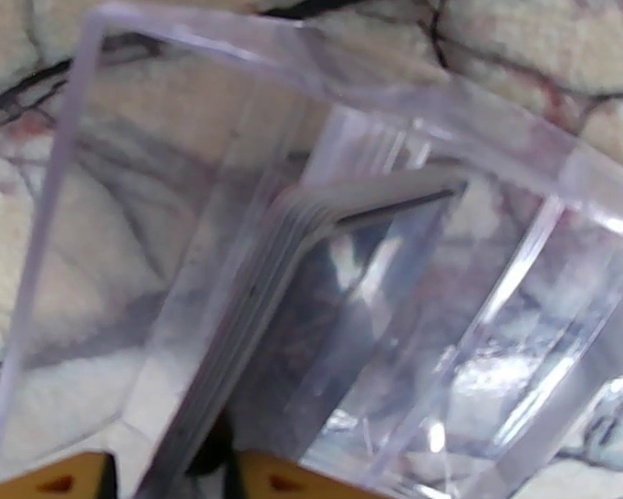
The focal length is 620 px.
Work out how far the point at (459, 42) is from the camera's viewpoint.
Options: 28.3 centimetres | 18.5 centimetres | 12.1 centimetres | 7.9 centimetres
12.1 centimetres
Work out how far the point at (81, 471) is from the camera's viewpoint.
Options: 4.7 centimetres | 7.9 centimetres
7.9 centimetres
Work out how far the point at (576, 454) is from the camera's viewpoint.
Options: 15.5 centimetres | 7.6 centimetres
15.5 centimetres
